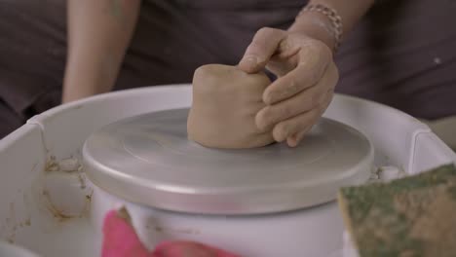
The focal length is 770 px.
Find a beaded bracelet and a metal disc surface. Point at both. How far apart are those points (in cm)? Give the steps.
Beaded bracelet: at (331, 18), depth ~ 94.3 cm
Metal disc surface: at (219, 171), depth ~ 71.2 cm
Offset across the image ~ 22.2 cm
Depth offset = 94.3 - 71.2 = 23.1 cm
Straight-line distance = sqrt(offset across the image**2 + depth offset**2) = sqrt(22.2**2 + 23.1**2) = 32.0 cm
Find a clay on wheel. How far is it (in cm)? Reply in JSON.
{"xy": [227, 108], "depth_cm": 73.5}
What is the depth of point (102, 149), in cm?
76.1
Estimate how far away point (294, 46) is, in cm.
77.8
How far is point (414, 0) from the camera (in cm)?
112.1
